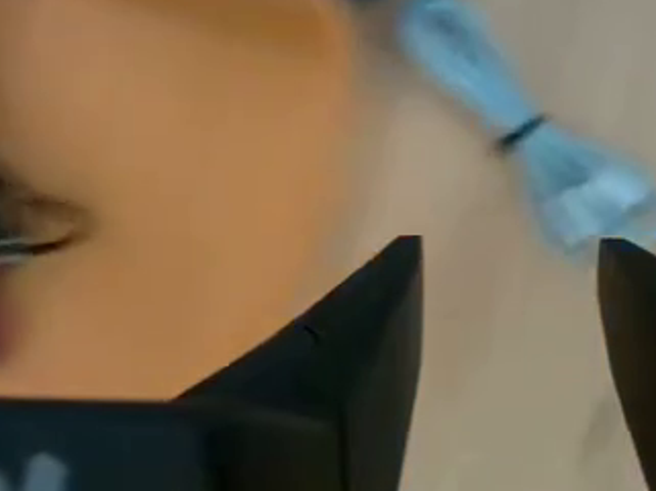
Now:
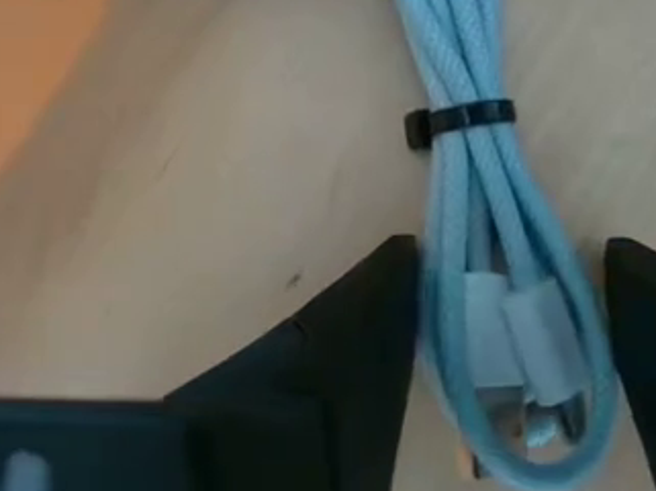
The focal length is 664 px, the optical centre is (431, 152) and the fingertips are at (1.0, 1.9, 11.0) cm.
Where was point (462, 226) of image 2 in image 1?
[545, 176]
